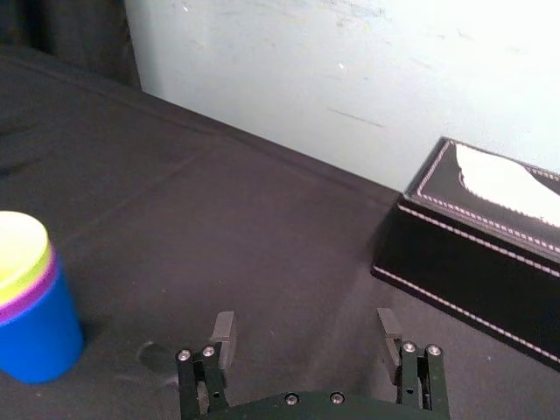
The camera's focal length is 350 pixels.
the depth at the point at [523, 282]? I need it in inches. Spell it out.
ten inches
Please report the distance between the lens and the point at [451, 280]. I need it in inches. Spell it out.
eleven inches
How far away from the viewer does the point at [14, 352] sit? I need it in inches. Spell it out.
eight inches
